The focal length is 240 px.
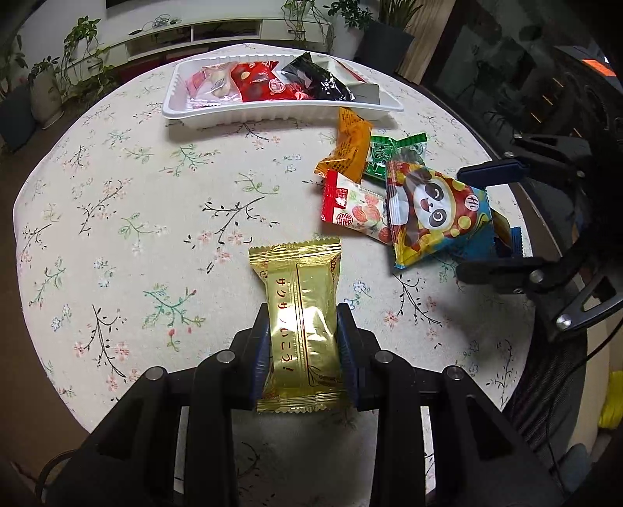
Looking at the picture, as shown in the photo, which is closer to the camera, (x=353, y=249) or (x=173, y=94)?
(x=353, y=249)

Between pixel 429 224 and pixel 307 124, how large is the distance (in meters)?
0.163

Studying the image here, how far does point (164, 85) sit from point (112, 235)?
0.896ft

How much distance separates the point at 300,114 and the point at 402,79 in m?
2.506

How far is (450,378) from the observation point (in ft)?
0.200

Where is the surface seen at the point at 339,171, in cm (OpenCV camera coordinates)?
(2.6, -5.8, 16.8)

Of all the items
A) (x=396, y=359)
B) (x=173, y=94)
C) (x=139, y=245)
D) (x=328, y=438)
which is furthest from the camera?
(x=173, y=94)

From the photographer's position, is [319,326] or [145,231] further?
[145,231]

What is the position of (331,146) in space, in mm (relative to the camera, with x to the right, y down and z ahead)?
(26, -99, 214)

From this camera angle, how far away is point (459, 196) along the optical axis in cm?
13.9

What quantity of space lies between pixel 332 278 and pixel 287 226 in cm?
5.6

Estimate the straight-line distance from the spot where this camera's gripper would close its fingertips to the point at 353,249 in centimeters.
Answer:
5.6

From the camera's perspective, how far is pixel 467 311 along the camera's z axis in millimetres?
147

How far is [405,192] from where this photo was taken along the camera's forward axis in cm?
15.4

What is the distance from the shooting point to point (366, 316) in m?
0.136

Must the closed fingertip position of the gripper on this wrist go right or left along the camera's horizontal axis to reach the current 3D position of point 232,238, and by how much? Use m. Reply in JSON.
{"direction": "left", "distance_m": 0.045}

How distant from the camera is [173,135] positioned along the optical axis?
189mm

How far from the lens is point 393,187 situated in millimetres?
160

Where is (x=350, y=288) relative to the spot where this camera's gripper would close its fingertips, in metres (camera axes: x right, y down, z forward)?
(0.029, -0.012, 0.014)

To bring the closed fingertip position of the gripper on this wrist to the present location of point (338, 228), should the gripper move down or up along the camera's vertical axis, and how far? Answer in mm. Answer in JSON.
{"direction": "up", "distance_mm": 50}

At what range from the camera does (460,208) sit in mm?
138

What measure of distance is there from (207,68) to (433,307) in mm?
328

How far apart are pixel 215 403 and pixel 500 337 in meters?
0.203

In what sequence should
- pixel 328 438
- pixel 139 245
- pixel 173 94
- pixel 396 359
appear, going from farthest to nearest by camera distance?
pixel 173 94, pixel 139 245, pixel 328 438, pixel 396 359

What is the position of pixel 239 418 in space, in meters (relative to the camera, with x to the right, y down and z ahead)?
(-0.032, 0.084, 0.096)

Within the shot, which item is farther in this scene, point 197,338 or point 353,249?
point 353,249

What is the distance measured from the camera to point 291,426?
0.097 m
